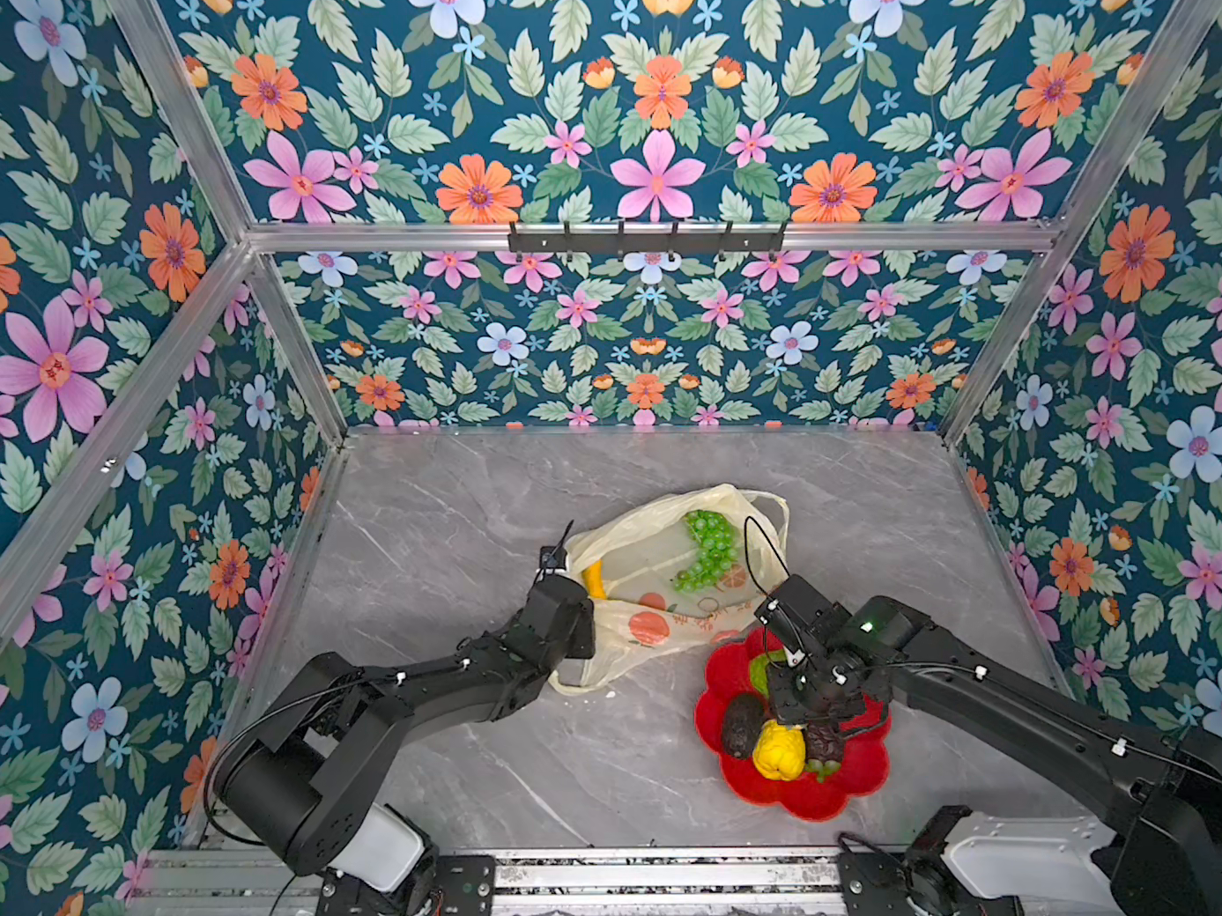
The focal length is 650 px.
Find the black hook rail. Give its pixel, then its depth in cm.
(618, 244), 93.7 cm
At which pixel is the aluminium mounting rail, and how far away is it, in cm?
(590, 899), 75.7 cm
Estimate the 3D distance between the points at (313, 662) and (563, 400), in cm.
79.8
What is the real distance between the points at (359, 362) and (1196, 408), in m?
1.207
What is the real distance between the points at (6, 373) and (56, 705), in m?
0.337
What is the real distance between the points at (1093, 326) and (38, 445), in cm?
129.5
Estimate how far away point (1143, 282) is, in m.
0.832
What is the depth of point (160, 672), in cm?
81.4
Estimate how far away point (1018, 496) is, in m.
1.084
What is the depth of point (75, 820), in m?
0.688
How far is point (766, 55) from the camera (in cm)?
77.8
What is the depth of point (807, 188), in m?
0.913
